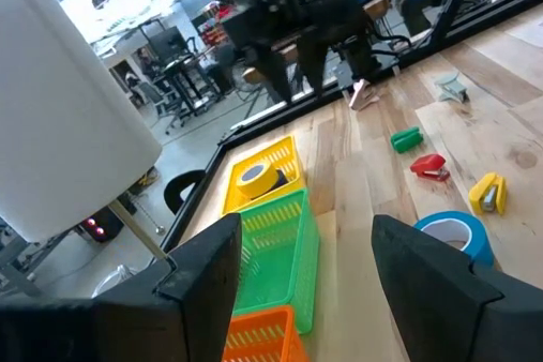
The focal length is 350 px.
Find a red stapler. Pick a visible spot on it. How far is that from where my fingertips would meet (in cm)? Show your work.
Where the fingertips would meet: at (314, 236), depth ≈ 11.0 cm
Red stapler: at (427, 166), depth ≈ 37.1 cm
Forward = object depth - fingertip depth = 37.1 - 11.0 = 26.1 cm
Right of the fingertips ≈ 14.6 cm
Down from the fingertips ≈ -2.9 cm
Straight-line distance = √(forward² + right² + down²) = √(26.1² + 14.6² + (-2.9)²) = 30.0 cm
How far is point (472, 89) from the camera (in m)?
0.493
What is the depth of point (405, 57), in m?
0.694
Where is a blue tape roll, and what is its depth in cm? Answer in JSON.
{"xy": [449, 225], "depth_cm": 28.7}
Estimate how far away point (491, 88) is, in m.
0.470
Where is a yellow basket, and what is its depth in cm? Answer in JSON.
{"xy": [281, 154], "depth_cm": 54.9}
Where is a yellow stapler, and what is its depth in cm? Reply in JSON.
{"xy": [487, 194], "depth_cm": 30.3}
